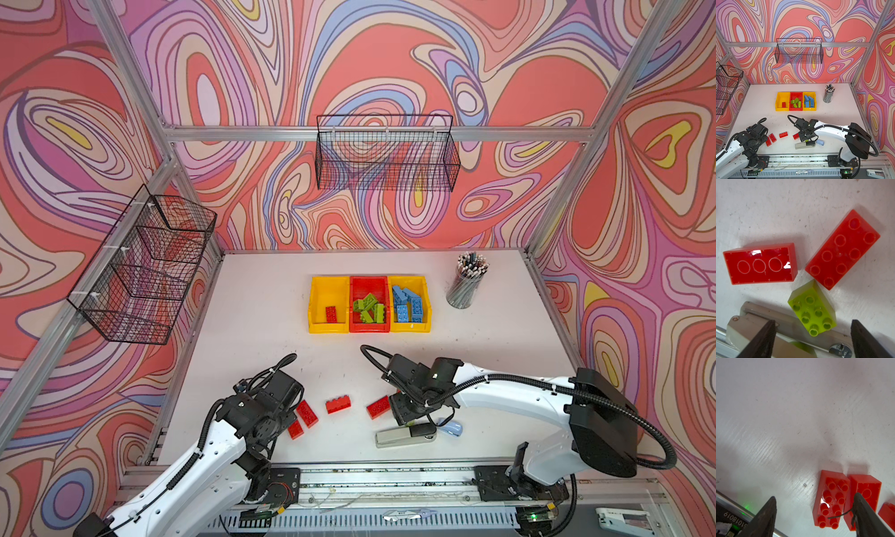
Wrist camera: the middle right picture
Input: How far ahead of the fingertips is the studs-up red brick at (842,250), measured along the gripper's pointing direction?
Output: 3.1 centimeters
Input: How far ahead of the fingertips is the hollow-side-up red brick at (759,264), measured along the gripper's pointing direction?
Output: 3.4 centimeters
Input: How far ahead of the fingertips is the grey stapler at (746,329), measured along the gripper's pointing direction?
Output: 1.7 centimeters
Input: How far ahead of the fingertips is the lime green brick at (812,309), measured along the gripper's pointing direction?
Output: 2.2 centimeters
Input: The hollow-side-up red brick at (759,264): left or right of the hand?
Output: left
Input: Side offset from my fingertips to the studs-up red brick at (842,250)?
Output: right: 2.8 centimeters
